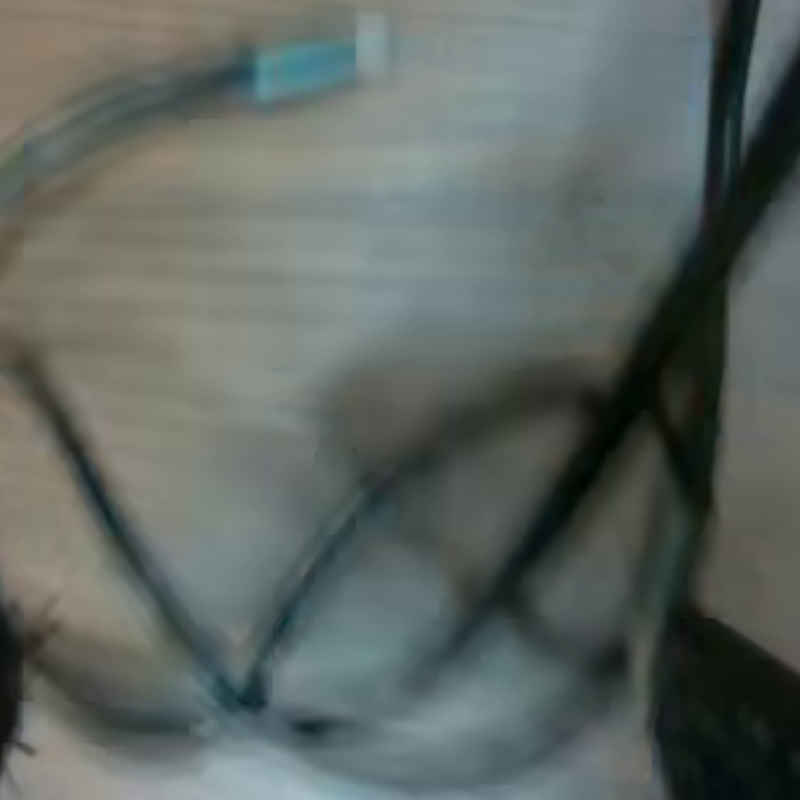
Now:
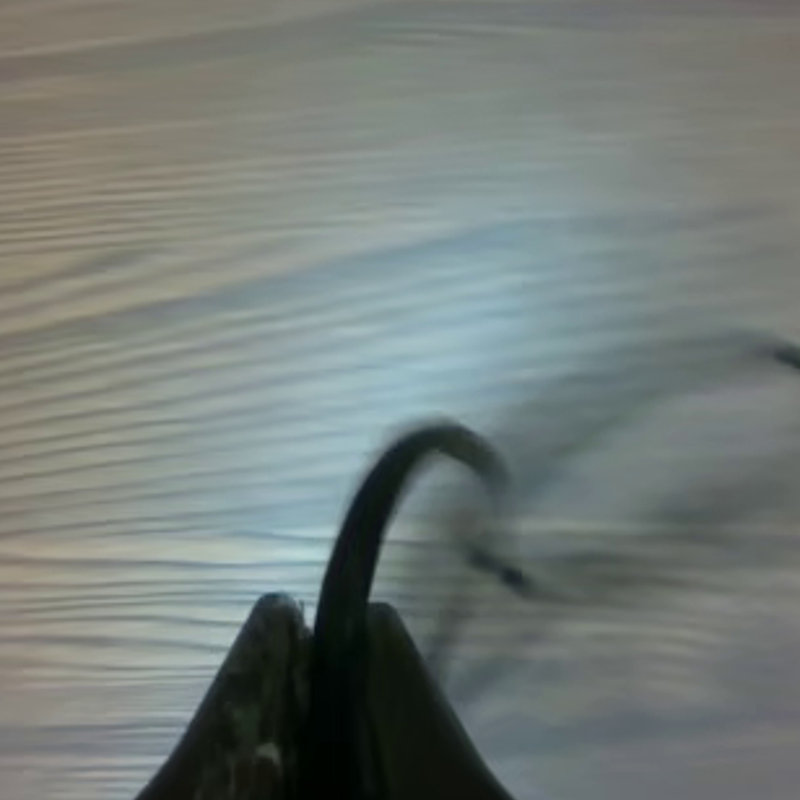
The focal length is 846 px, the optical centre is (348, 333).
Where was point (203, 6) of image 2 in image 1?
out of view
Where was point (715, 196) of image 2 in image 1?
out of view
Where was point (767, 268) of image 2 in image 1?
out of view
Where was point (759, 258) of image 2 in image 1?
out of view
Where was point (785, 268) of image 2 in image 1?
out of view
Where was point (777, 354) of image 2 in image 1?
out of view
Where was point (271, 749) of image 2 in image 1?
on the gripper
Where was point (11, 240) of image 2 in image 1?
out of view
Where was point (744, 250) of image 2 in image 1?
out of view
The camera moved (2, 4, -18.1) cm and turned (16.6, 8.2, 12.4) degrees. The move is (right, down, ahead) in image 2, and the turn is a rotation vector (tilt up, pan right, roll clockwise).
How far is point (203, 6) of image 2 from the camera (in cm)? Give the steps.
Match in image 1: out of view, so can't triangulate
Estimated depth ≈ 37.1 cm
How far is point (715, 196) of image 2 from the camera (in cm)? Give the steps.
Match in image 1: out of view, so can't triangulate
Estimated depth ≈ 33.7 cm
